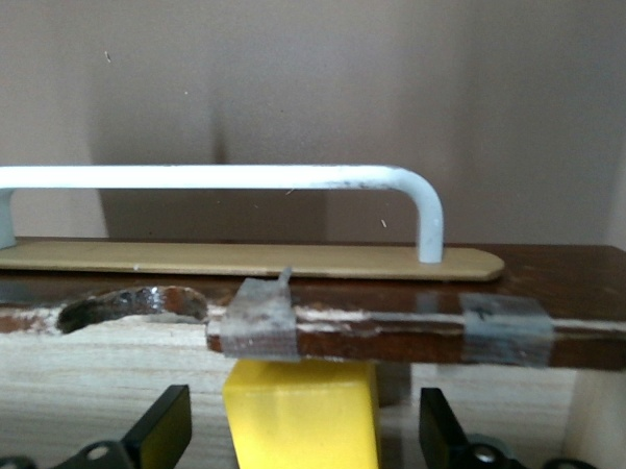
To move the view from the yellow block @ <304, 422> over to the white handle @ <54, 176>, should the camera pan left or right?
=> Left
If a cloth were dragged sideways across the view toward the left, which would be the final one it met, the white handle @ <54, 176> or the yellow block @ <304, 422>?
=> The white handle
